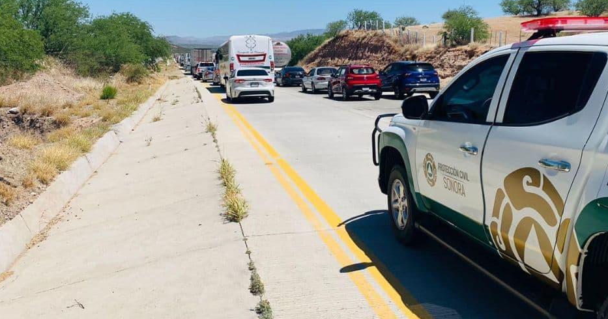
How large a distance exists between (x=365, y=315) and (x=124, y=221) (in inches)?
190

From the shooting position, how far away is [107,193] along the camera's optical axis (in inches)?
415

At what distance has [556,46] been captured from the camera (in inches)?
149

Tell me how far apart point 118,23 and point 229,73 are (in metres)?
19.7

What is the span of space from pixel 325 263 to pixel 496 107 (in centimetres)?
251

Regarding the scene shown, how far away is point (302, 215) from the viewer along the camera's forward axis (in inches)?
306

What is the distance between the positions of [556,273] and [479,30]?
150 feet

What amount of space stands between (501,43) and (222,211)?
118 feet

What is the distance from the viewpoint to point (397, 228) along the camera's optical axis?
6.34 m

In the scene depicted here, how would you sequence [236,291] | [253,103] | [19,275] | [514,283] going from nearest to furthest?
[514,283]
[236,291]
[19,275]
[253,103]

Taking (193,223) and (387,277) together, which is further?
(193,223)

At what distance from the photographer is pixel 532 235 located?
364 centimetres

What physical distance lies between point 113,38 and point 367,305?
40766 millimetres

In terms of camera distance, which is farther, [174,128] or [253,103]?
[253,103]

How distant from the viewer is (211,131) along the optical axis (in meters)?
15.9

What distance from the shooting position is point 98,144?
14.4m

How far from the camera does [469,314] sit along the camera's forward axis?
15.3 ft

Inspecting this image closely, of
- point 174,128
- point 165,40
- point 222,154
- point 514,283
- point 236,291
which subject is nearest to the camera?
point 514,283

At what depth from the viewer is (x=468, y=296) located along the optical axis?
16.4 ft

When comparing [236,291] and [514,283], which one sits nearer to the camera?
[514,283]

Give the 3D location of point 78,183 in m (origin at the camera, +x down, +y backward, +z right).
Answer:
(0.43, -11.32, -4.09)

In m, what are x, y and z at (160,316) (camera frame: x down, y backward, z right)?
(1.28, -5.06, -1.17)

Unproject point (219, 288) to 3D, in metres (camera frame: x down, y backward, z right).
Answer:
(1.15, -5.49, -0.75)
